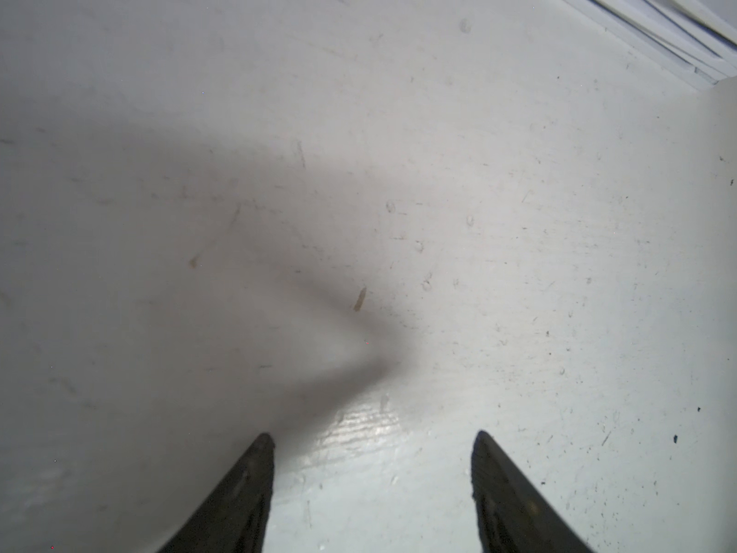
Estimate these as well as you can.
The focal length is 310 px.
**Question:** If I'm looking through this camera, how far away is the spot at (305, 446)?
A: 1 inch
B: 2 inches
C: 4 inches
**Answer:** C

**Question:** How far does the spot at (103, 416) sit from the spot at (291, 411)? Roughly is fine.
**Answer:** 2 inches

**Question:** Please tell me the depth of the spot at (291, 411) as seen from the camera.
A: 1 inch
B: 4 inches
C: 2 inches
D: 8 inches
**Answer:** B

**Question:** Determine whether the spot at (534, 315) is located at a distance greater than 3 inches from the camera.
A: Yes
B: No
**Answer:** A

**Question:** Give me the range from the camera to the spot at (309, 400).
A: 7 inches
B: 4 inches
C: 2 inches
**Answer:** B

